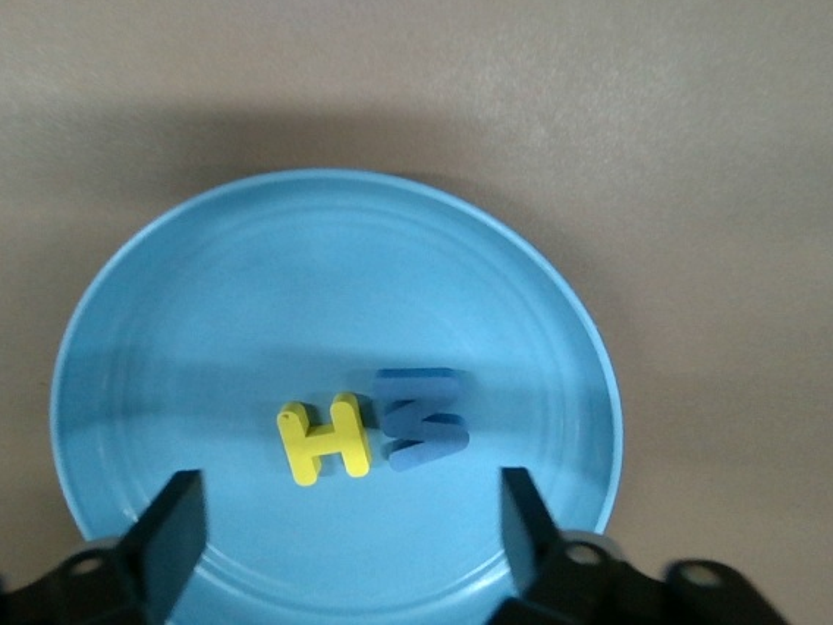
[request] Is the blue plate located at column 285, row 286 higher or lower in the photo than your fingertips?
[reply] higher
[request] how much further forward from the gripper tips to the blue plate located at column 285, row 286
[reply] 4.5 cm
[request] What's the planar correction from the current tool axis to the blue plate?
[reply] 2.6 cm left / 5.1 cm up
